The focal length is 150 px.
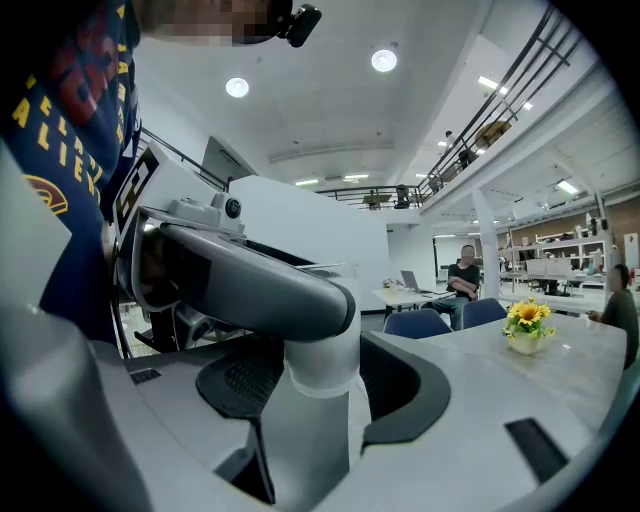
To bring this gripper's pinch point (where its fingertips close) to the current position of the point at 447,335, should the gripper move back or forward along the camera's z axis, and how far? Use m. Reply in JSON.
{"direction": "forward", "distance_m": 0.410}

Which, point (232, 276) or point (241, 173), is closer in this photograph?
point (232, 276)

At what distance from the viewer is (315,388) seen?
78 millimetres

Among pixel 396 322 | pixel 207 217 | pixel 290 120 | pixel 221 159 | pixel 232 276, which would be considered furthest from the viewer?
pixel 221 159

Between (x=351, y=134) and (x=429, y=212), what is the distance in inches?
148.22

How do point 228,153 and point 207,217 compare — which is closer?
point 207,217

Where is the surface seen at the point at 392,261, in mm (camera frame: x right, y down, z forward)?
(2447, 102, 4865)

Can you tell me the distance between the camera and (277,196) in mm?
3121

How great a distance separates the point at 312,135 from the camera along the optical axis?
451.4cm

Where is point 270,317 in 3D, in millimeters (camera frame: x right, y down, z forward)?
(-17, 19, 47)

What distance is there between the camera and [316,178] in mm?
6799

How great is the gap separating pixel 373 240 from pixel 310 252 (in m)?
1.360

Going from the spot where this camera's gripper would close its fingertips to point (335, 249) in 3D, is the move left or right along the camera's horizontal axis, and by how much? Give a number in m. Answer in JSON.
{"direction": "right", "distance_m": 0.303}

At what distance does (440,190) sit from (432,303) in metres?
3.184

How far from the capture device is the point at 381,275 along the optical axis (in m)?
3.079

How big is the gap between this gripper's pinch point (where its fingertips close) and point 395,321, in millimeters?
738

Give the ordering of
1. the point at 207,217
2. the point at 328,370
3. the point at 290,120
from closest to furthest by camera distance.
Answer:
the point at 328,370
the point at 207,217
the point at 290,120

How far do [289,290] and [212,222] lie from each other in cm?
10.4

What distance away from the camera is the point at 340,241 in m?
3.021

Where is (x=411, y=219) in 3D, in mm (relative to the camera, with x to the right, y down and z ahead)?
(2854, -1229, 4258)

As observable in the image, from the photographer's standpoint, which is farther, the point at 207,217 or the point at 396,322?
the point at 396,322

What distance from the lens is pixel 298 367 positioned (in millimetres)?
81

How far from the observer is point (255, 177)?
3.281 m

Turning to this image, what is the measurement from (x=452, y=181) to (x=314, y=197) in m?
3.091

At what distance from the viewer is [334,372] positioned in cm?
7.7

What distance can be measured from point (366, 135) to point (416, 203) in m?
3.008

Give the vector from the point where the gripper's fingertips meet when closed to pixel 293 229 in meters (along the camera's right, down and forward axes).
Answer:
(-0.544, -0.641, 2.892)
